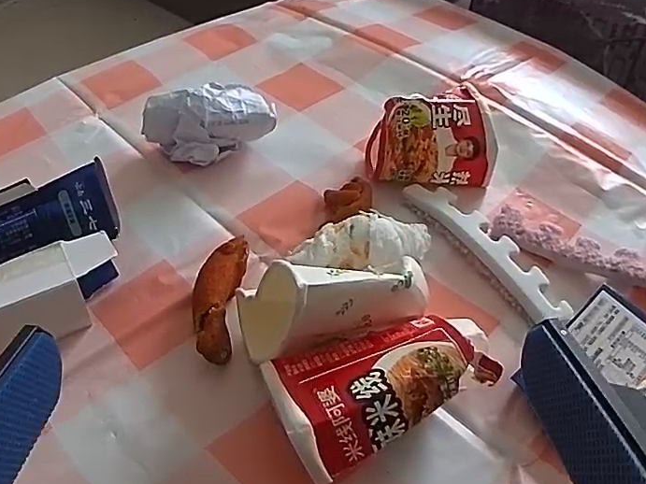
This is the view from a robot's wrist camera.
Operator: to bring the crumpled paper ball to the white paper cup, closer to camera or farther from camera?
A. closer
B. farther
Robot: A
Operator: Moving the crumpled paper ball toward the white notched strip: up or down, as seen in the picture?
A. up
B. down
Robot: B
Operator: Is a gripper opening of 0.036 m wide enough to fit around the crumpled paper ball?
A. No
B. Yes
Robot: A
Operator: Does the crumpled paper ball appear to the left or to the right of the white notched strip in the frame?
A. right
B. left
Robot: B
Operator: If the robot picked up the white paper cup, would it need to carry it left or right to reach the crumpled paper ball?
A. left
B. right
Robot: A
Operator: Assuming the white paper cup stays put, should the crumpled paper ball be carried down or up in the picture to reach it?
A. up
B. down
Robot: B
